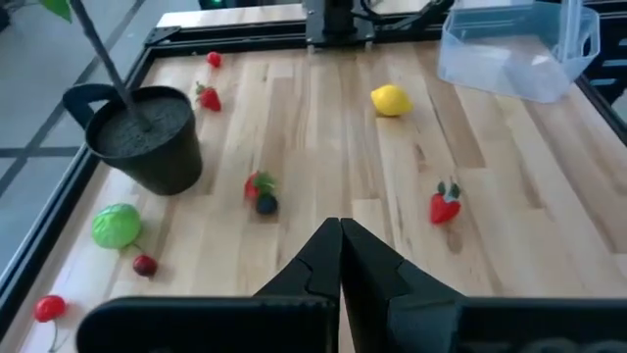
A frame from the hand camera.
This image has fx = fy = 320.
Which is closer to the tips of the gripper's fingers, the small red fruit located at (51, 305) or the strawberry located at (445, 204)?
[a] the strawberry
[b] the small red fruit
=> a
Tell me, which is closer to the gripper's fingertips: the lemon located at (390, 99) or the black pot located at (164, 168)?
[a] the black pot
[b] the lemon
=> a
